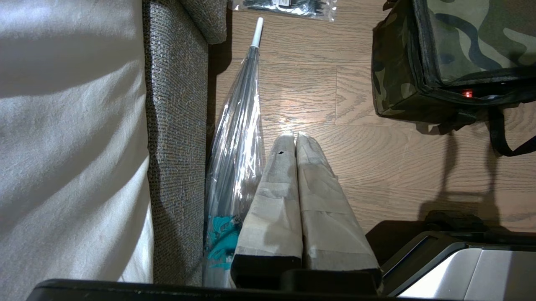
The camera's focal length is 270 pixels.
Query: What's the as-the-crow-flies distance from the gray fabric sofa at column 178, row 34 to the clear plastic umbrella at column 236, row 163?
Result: That's roughly 27.0 centimetres.
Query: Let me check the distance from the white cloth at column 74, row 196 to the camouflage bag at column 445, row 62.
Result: About 48.8 centimetres, straight-line.
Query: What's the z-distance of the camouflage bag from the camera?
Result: Its depth is about 40.8 centimetres.
